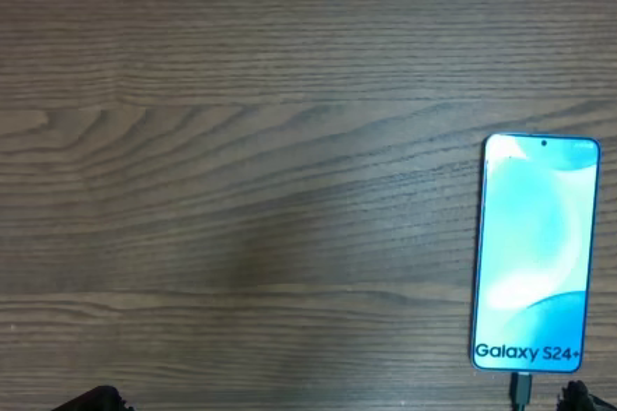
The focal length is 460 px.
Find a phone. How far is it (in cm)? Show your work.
Position in the image: (540, 168)
Opposite edges: (527, 371), (543, 136)
Size in pixels = sqrt((543 - 527)^2 + (371 - 136)^2) = 236 px
Real size: about 15.6 cm
Depth = focal length * real size / size in pixels = 460 * 15.6 / 236 = 30.4 cm
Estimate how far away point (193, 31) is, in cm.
29.5
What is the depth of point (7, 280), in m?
0.307
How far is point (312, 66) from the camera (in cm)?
29.7
